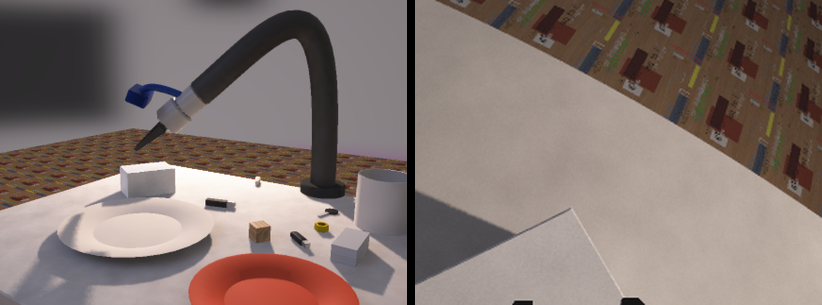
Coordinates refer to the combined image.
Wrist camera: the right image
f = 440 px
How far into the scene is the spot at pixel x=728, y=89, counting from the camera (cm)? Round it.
144 cm.
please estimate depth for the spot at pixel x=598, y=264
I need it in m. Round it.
0.14 m.
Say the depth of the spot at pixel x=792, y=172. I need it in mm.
1377 mm.
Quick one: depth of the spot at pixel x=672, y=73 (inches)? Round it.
55 in.
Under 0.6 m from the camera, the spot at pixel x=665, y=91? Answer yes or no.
No.
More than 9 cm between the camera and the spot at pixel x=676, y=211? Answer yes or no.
Yes.
